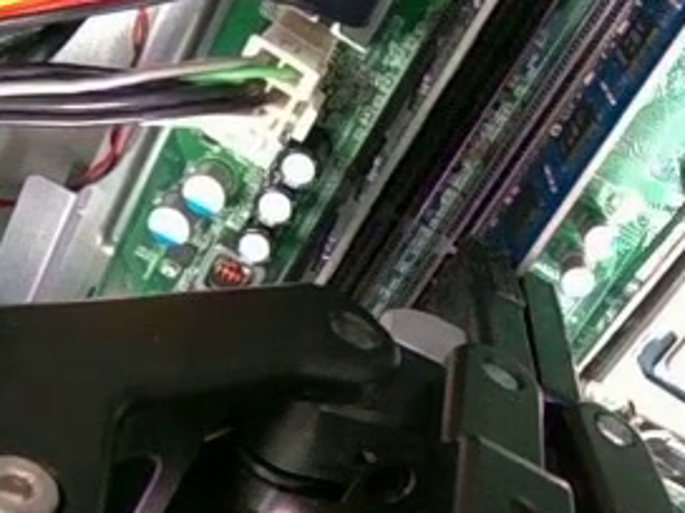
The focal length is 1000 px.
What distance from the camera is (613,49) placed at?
171mm

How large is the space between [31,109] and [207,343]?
0.051 meters

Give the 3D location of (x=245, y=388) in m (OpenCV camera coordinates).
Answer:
(-0.010, 0.014, 0.104)

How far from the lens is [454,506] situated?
0.294 ft

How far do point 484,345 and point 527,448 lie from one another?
0.023 metres

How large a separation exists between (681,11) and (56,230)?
125 millimetres

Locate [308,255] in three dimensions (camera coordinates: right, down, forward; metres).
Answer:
(-0.006, 0.000, 0.186)

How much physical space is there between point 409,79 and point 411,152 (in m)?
0.012

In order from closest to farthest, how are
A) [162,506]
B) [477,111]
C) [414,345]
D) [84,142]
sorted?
1. [162,506]
2. [414,345]
3. [477,111]
4. [84,142]

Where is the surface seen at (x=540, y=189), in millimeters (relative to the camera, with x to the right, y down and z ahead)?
(36, -12, 183)

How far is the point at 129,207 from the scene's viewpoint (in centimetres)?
20.4

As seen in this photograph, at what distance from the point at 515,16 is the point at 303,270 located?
0.058m

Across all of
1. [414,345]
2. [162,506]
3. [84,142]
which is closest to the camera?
[162,506]

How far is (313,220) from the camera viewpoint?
0.597 ft

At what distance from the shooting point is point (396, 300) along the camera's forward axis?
194mm

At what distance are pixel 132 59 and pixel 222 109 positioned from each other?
46mm

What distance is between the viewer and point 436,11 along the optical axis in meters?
0.173

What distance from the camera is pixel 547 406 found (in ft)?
0.427

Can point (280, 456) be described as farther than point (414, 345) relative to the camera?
No

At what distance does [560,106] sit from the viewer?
0.577 feet

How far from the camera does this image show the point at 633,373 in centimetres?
19.4

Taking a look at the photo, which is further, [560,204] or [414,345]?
[560,204]

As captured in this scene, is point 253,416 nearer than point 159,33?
Yes
